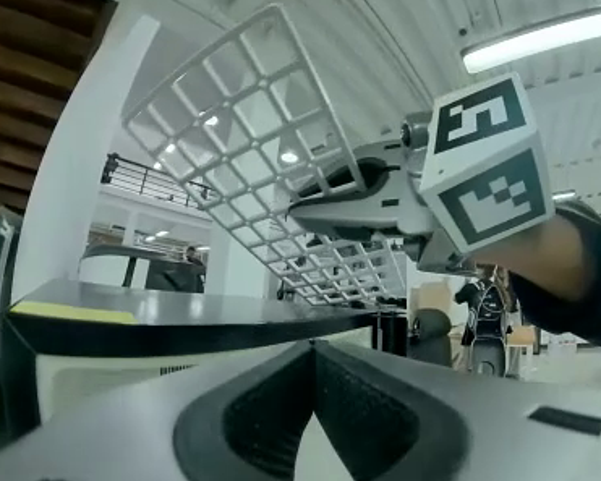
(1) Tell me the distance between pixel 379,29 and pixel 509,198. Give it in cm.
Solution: About 187.3 cm apart.
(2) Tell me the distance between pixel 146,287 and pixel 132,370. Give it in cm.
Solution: About 130.6 cm apart.
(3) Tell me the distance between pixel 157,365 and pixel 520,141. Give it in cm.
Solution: About 24.9 cm apart.
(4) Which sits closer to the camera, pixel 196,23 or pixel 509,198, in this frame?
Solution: That's pixel 509,198.
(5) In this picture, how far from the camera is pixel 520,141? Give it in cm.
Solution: Estimated at 8.4 cm.
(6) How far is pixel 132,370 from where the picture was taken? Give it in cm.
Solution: Roughly 13.5 cm from the viewpoint.
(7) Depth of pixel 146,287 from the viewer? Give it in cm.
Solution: Estimated at 120.4 cm.
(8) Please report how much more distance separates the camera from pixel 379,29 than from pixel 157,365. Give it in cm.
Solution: The gap is 112.1 cm.
